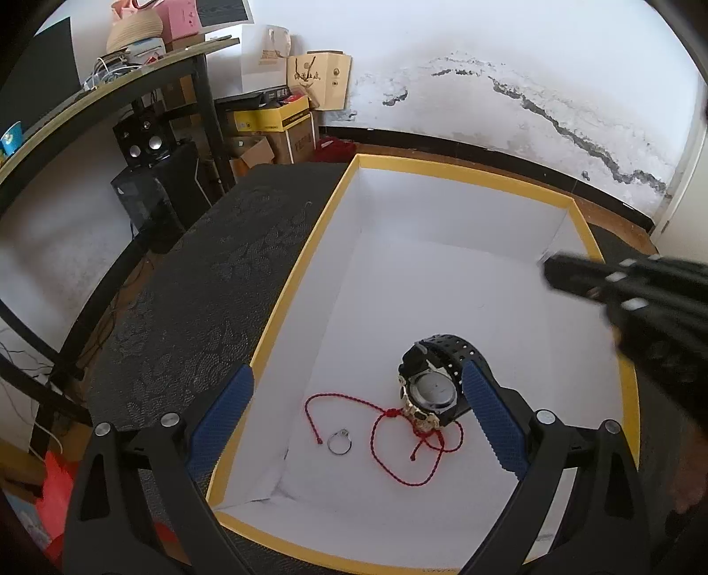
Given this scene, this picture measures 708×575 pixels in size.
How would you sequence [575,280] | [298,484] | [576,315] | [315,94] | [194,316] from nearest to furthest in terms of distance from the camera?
[575,280]
[298,484]
[576,315]
[194,316]
[315,94]

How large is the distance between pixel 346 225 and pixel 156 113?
851 millimetres

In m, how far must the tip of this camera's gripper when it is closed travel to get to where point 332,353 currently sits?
0.110

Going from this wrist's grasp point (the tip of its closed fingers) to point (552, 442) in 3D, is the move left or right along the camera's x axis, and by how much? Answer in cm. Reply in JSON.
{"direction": "right", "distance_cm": 5.6}

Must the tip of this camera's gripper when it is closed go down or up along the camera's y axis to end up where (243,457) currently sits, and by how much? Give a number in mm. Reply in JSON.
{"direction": "down", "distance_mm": 57}

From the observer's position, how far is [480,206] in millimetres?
254

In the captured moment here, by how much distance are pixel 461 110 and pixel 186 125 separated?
1.358m

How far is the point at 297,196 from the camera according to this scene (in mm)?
394

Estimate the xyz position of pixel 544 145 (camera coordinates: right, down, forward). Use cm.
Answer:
(105.7, -78.5, 108.4)

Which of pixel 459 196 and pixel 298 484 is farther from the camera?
pixel 459 196

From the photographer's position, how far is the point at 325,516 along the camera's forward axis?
0.489 feet

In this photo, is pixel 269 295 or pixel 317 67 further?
pixel 317 67

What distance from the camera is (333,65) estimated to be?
1.027m

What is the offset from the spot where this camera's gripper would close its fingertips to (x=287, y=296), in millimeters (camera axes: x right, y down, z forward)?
(-39, -29, 24)

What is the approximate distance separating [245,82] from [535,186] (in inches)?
44.80

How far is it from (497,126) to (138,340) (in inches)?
64.72

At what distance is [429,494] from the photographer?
0.157 metres

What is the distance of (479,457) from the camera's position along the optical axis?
171 millimetres

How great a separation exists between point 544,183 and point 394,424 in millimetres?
1664

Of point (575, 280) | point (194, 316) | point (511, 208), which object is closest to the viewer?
point (575, 280)

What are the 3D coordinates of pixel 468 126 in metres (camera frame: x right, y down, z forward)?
(0.620, -0.872, 1.195)

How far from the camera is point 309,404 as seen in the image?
207mm

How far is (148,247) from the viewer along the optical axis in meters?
0.964

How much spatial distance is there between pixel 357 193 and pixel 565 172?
5.290 ft

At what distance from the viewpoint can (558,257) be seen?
0.369 ft

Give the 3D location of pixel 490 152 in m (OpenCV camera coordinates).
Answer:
(0.766, -0.755, 1.253)

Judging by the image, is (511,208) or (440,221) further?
(440,221)
